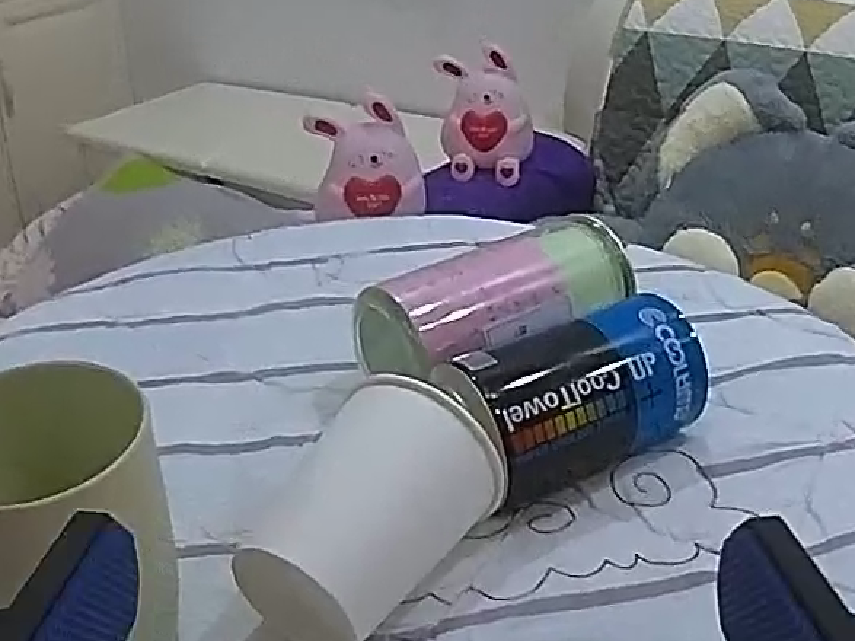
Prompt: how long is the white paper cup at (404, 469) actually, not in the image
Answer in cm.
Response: 10

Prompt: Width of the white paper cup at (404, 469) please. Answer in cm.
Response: 6

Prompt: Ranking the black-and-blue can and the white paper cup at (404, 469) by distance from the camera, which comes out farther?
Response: black-and-blue can

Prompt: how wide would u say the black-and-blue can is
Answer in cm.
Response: 6

